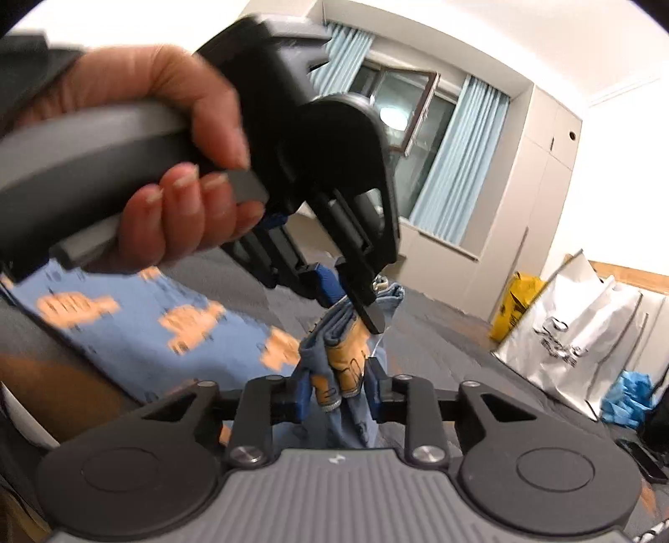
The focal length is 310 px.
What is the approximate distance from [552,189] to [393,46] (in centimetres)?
184.8

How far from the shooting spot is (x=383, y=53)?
2.168 meters

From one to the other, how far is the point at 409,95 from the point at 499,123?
86.1 cm

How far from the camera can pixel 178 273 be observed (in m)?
0.387

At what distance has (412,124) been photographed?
211.2 centimetres

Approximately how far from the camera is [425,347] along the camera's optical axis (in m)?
0.552

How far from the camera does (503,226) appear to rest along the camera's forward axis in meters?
1.919

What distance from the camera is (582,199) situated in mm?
1653

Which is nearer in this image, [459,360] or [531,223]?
[459,360]

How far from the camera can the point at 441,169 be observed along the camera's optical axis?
2282 millimetres

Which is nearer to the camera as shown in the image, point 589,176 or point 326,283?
point 326,283

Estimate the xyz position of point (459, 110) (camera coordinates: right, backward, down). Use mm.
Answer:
(1040, -2186, -1554)

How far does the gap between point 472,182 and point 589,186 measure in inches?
39.54

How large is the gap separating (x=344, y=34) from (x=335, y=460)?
3.068 metres

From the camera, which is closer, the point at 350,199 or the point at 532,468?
the point at 532,468

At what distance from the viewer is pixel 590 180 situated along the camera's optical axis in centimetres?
158.3

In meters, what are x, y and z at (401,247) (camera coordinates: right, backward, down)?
(0.408, -1.967, -0.278)
